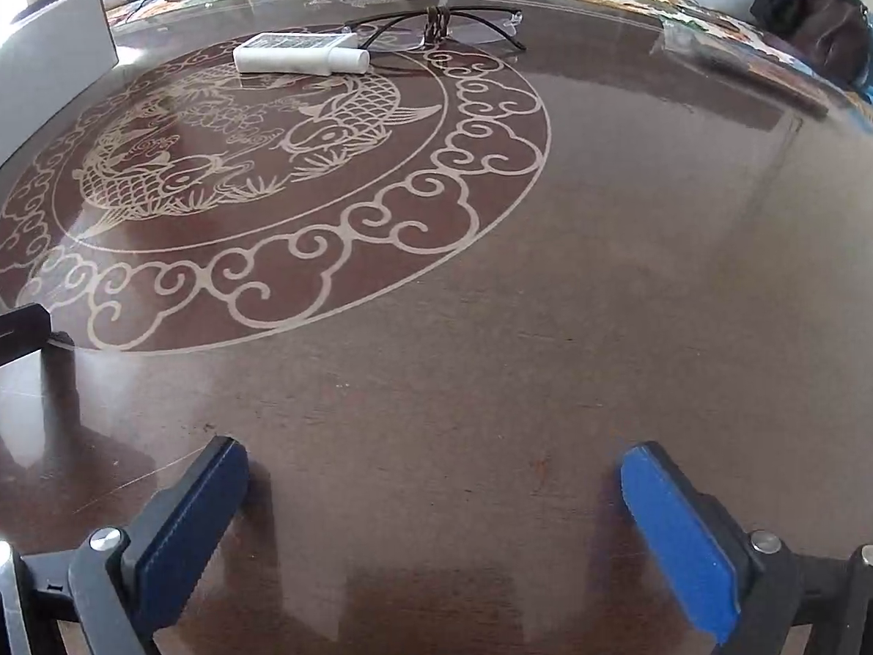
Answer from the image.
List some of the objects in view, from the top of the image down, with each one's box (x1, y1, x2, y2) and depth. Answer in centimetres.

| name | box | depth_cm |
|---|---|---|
| black eyeglasses | [344, 6, 526, 52] | 28.2 |
| white plastic tube | [234, 45, 369, 76] | 24.7 |

